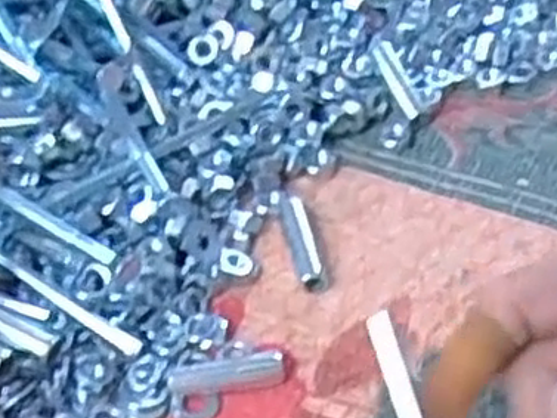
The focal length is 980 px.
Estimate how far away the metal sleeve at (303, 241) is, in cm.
39.8
